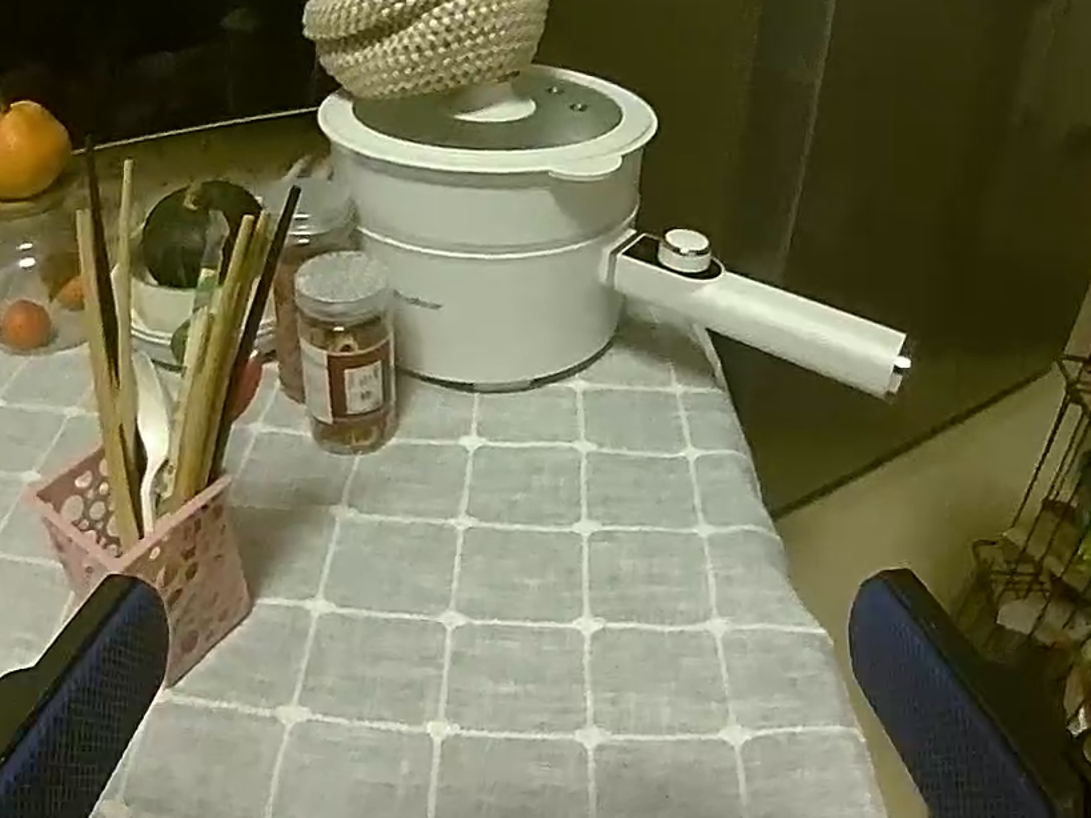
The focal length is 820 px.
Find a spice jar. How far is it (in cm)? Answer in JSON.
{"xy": [347, 337], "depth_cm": 46.9}
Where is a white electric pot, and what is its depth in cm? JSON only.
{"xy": [494, 199], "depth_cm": 47.9}
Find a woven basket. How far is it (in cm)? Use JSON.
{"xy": [457, 19], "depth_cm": 47.5}
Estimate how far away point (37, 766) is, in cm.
6.8
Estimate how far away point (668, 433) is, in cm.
54.2
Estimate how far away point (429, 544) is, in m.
0.456
